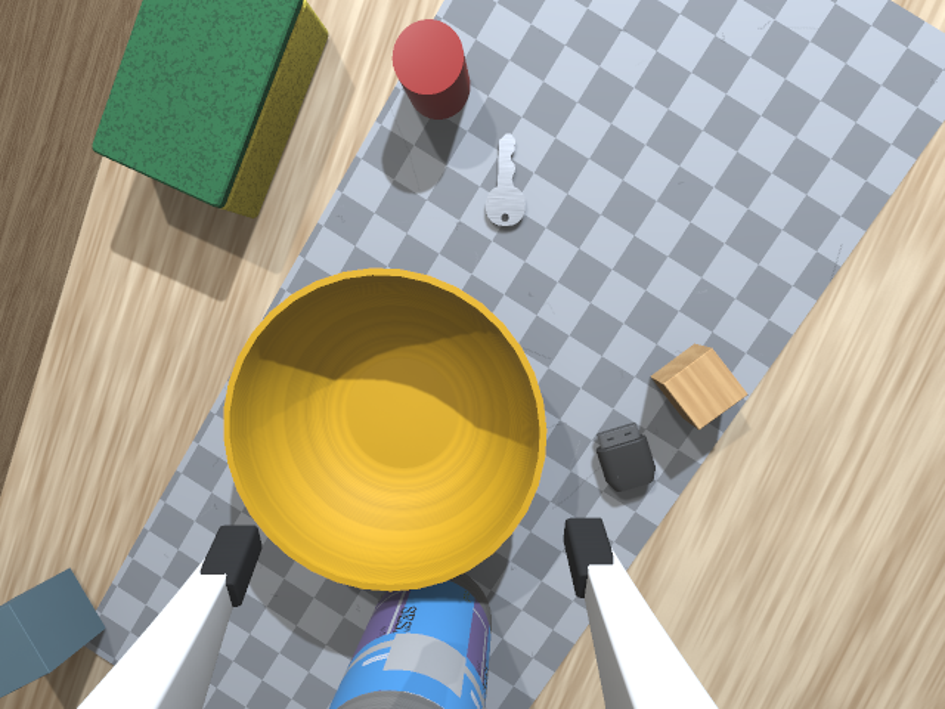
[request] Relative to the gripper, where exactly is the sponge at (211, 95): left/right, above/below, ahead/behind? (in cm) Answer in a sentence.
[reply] The sponge at (211, 95) is 9.5 cm to the left, 8.3 cm up and 18.0 cm forward.
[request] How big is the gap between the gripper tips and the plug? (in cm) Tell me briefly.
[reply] roughly 16.9 cm
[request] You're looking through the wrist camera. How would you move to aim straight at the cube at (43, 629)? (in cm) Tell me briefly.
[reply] Approximately 20.2 cm to the left and 16.0 cm down.
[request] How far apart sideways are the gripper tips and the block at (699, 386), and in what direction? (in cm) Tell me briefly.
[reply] Maybe 12.2 cm to the right.
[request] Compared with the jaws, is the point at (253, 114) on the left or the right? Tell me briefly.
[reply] Left, I think.
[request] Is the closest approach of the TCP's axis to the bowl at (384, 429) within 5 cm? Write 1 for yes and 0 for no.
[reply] 0
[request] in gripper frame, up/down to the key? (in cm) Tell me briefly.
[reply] Should be 4.0 cm up.
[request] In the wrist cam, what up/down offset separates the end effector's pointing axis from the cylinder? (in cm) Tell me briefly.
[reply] Should be 9.4 cm up.
